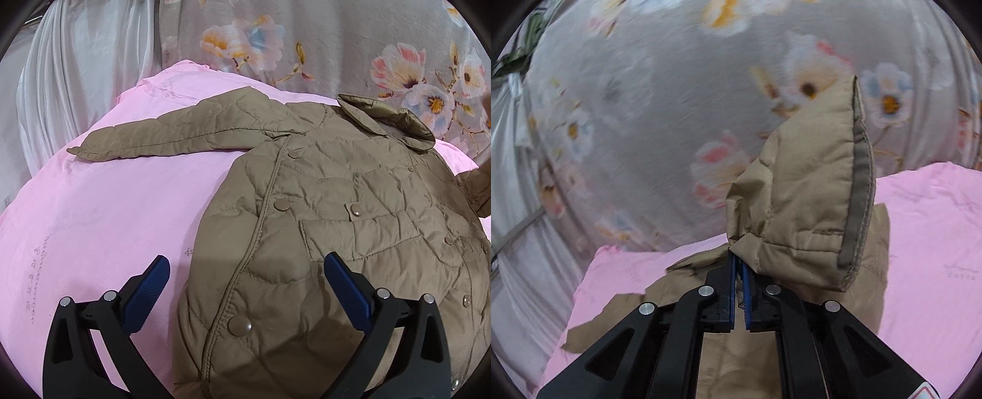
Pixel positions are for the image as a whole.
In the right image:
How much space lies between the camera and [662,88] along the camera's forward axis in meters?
0.321

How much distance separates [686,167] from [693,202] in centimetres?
10.7

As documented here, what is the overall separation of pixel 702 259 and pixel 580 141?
1.650ft

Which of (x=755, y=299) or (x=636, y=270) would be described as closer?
(x=755, y=299)

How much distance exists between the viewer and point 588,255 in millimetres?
640

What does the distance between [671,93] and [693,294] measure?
0.392 meters

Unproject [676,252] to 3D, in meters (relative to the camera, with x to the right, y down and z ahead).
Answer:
(-0.201, 0.152, 0.590)

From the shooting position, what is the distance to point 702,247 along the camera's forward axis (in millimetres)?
542

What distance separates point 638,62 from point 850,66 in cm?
44.7

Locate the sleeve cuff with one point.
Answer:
(801, 202)

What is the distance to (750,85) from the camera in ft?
1.039

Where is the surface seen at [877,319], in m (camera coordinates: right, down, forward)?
(0.208, 0.169, 0.187)

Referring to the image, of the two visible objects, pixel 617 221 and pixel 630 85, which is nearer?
pixel 630 85

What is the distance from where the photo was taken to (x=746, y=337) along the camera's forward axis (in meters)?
0.241

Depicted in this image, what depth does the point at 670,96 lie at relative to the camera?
33.3 centimetres

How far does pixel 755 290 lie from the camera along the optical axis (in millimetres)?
81

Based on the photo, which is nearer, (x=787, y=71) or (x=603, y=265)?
(x=787, y=71)

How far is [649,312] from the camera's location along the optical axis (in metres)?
0.061
